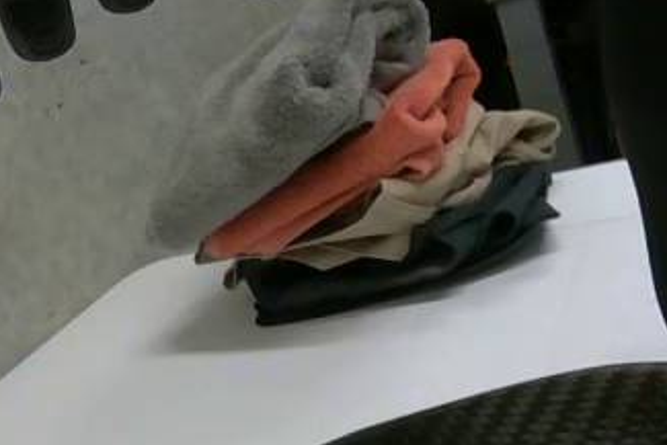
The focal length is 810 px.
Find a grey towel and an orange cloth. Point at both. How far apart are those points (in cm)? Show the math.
Grey towel: at (310, 81), depth ≈ 49.8 cm
Orange cloth: at (425, 111), depth ≈ 53.8 cm
Offset across the image ≈ 7.9 cm
Depth offset = 53.8 − 49.8 = 4.0 cm
Distance = √(offset across the image² + depth offset²) = √(7.9² + 4.0²) = 8.9 cm
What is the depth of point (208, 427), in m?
0.528
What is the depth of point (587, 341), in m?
0.455
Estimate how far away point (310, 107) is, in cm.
49.4
